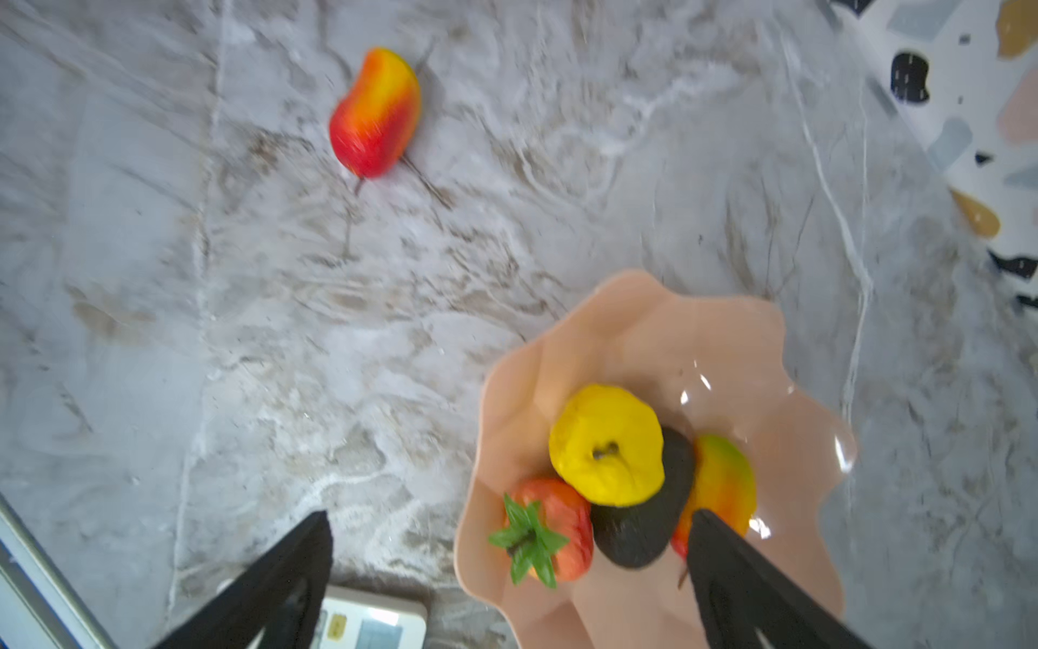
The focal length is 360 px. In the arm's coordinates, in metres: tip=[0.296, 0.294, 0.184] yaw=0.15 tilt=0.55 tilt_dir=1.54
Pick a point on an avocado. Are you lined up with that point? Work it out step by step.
Avocado: at (633, 534)
Spot straight below the gripper: (485, 429)
Error right in the picture ≈ 0.091 m
Error up in the picture ≈ -0.064 m
Picture right, in the arm's axes = (cos(yaw), sin(yaw)) = (cos(0.15), sin(0.15)) = (0.989, 0.149)
Picture up, in the arm's axes = (-sin(yaw), cos(yaw)) = (-0.149, 0.989)
Move = error right * picture right + error up * picture up = 0.091 * (0.989, 0.149) + (-0.064) * (-0.149, 0.989) = (0.100, -0.050) m
New position = tip + move = (0.296, 0.294) + (0.100, -0.050) = (0.396, 0.244) m
Length of the move = sqrt(0.100^2 + (-0.050)^2) = 0.112 m
Lined up (within 0.02 m)? 0.112 >= 0.02, so no
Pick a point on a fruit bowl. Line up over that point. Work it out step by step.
Fruit bowl: at (647, 315)
Spot straight below the gripper: (485, 429)
Error right in the picture ≈ 0.109 m
Error up in the picture ≈ 0.062 m
Picture right, in the arm's axes = (cos(yaw), sin(yaw)) = (cos(0.15), sin(0.15)) = (0.989, 0.149)
Picture up, in the arm's axes = (-sin(yaw), cos(yaw)) = (-0.149, 0.989)
Move = error right * picture right + error up * picture up = 0.109 * (0.989, 0.149) + 0.062 * (-0.149, 0.989) = (0.099, 0.078) m
New position = tip + move = (0.296, 0.294) + (0.099, 0.078) = (0.395, 0.372) m
Length of the move = sqrt(0.099^2 + 0.078^2) = 0.126 m
Lined up to begin with (within 0.02 m)? 0.126 >= 0.02, so no
